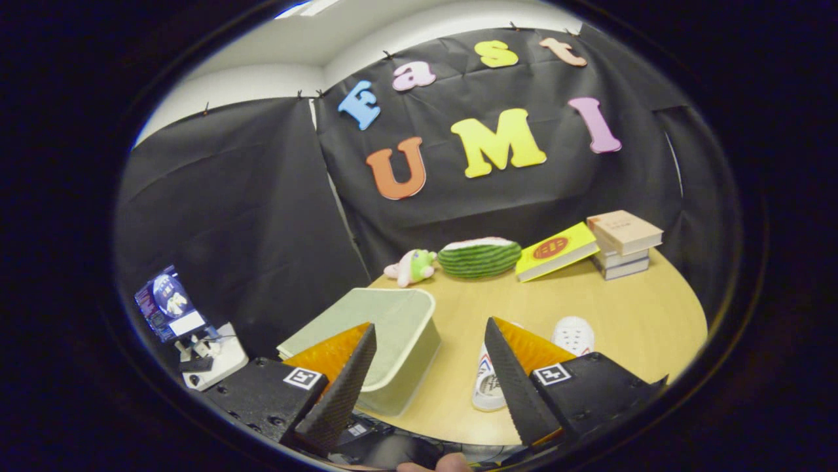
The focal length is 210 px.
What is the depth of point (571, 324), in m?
0.307
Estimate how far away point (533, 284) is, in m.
0.566
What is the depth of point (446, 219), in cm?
96.1
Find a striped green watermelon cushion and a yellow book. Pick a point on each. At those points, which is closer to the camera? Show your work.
Striped green watermelon cushion: at (479, 256), depth ≈ 65.7 cm
Yellow book: at (555, 251), depth ≈ 56.5 cm
Compare the depths: 56.5 < 65.7
Closer to the camera: yellow book
